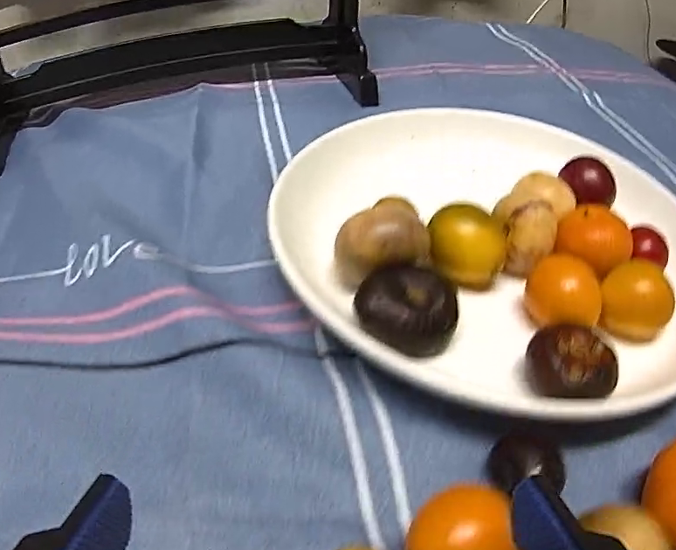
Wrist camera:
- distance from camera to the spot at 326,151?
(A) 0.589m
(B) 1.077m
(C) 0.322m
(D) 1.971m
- C
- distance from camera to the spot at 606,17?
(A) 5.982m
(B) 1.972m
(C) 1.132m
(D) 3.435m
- C
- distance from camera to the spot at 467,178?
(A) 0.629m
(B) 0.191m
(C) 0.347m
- C
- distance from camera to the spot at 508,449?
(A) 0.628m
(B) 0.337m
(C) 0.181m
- C
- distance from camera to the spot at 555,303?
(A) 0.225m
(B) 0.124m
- A
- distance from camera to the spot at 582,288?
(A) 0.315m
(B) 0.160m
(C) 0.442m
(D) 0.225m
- D
